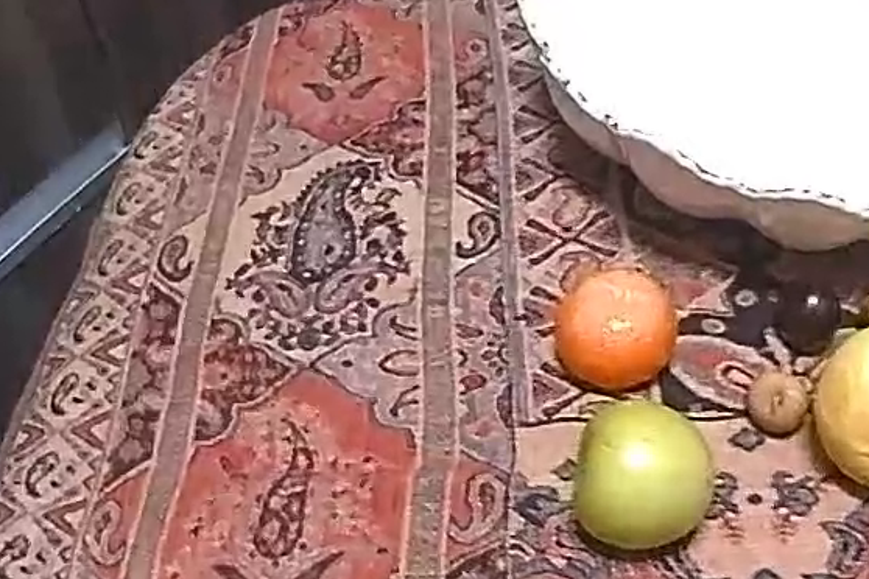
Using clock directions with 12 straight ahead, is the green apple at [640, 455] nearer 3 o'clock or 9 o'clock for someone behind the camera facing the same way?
3 o'clock

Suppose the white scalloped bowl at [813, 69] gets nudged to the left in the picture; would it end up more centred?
yes

